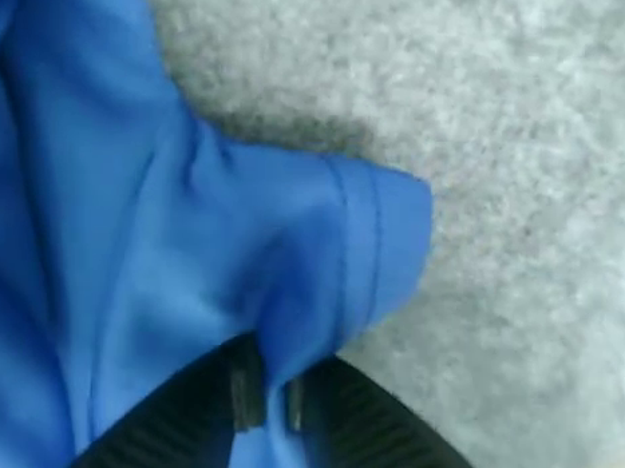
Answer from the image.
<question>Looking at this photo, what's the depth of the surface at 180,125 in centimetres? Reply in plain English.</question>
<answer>About 9.9cm from the camera.</answer>
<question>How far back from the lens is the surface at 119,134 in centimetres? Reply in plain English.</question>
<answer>10.0cm.</answer>
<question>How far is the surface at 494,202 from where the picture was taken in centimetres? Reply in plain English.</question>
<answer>Looks like 11.3cm.</answer>
